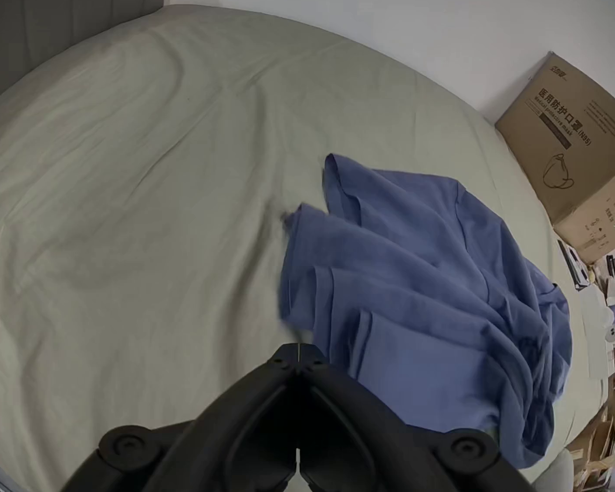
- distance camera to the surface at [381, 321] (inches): 7
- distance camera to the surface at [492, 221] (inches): 11
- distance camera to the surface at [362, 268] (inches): 8
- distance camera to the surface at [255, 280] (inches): 7
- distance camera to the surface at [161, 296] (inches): 6
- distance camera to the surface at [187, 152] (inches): 8
